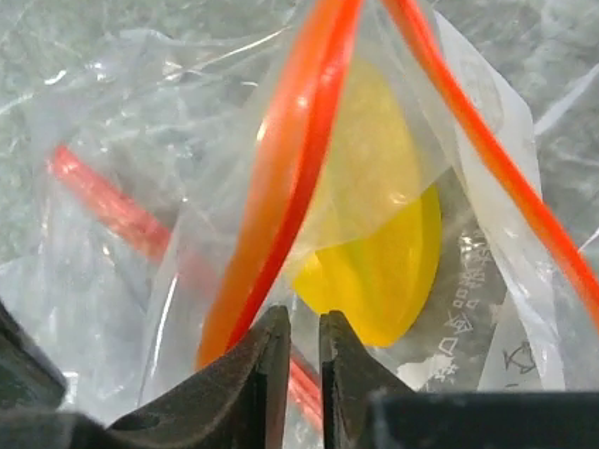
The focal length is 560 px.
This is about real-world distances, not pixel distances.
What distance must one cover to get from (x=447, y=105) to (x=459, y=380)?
9.4 cm

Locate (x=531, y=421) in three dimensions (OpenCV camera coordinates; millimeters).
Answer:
(14, 12, 32)

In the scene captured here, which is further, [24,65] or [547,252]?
[24,65]

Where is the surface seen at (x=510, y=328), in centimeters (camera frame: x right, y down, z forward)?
(7.0, 3.5, 18.0)

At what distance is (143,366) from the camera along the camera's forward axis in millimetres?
246

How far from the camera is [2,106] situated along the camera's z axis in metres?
0.34

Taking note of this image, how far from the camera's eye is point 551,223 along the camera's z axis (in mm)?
180

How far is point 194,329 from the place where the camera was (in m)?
0.24

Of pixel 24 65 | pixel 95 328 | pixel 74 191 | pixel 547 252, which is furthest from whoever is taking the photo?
pixel 24 65

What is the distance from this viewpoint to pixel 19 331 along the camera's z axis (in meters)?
0.21

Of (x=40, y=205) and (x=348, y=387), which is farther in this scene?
(x=40, y=205)

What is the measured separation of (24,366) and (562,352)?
189mm

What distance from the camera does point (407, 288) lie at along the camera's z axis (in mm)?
184

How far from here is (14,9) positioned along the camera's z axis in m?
0.35

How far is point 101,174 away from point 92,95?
0.155 ft

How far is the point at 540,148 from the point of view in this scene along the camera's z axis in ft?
0.62

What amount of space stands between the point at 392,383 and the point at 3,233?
0.28 m

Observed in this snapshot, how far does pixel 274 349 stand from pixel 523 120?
0.13 meters

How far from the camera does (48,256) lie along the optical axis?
0.952 ft

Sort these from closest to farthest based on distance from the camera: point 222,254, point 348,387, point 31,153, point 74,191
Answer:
point 348,387
point 222,254
point 74,191
point 31,153

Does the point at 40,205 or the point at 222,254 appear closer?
the point at 222,254

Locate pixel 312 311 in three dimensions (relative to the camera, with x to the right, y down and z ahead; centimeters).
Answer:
(0.5, 3.4, 21.5)

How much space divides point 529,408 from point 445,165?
6.75 inches
